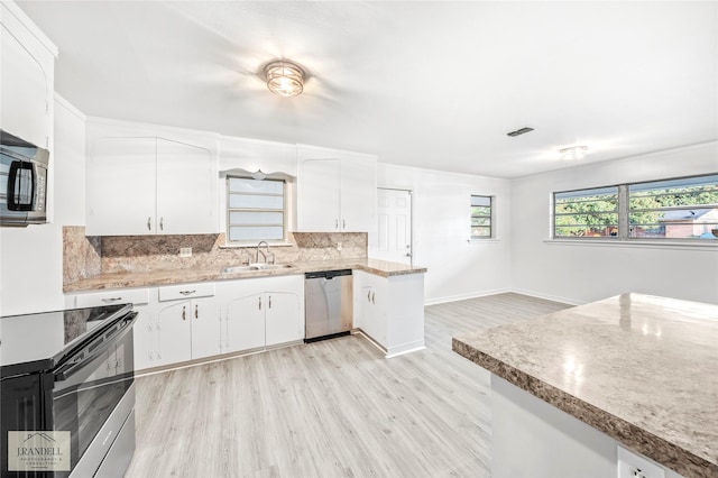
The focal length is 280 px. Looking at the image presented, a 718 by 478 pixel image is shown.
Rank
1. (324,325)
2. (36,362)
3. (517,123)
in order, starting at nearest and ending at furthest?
(36,362)
(517,123)
(324,325)

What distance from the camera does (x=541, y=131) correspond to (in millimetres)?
3125

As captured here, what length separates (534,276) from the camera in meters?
5.54

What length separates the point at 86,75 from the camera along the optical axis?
6.50 ft

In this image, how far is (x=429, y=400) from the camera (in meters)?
2.27

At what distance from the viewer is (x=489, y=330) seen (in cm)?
105

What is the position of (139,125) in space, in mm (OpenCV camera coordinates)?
(-2228, -1157, 2820)

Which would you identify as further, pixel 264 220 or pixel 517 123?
pixel 264 220

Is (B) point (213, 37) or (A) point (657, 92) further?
(A) point (657, 92)

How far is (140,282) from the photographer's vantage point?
255 cm

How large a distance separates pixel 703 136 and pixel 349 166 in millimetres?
4240

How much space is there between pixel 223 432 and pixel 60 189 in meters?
2.39

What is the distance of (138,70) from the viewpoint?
1.92 meters

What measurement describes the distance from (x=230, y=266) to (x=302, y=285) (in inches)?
38.2

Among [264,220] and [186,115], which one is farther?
[264,220]

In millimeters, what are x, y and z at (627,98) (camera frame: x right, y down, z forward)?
(2259, -1184, 2334)

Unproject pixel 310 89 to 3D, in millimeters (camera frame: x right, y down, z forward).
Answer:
(-381, -1171, 2170)

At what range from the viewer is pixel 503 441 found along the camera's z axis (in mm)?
915

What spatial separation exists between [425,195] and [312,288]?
284 centimetres

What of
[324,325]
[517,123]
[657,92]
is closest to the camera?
[657,92]

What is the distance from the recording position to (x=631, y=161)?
4211 mm

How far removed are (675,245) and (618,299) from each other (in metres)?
3.68

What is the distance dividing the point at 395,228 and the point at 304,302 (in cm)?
216
